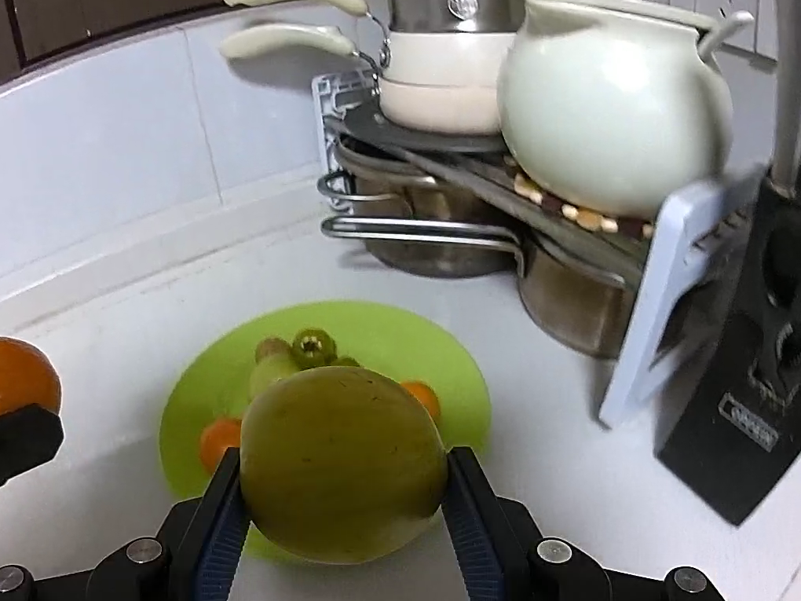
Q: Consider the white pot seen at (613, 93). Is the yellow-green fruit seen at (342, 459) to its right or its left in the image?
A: left
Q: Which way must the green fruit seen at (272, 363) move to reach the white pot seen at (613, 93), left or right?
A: right
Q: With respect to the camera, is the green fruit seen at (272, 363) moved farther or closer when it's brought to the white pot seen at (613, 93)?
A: closer
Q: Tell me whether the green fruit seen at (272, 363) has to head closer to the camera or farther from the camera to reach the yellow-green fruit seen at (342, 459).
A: closer
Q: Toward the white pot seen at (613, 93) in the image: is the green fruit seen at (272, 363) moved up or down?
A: up
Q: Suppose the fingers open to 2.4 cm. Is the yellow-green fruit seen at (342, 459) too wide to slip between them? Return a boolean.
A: true
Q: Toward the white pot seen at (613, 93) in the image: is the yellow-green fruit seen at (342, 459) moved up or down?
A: up
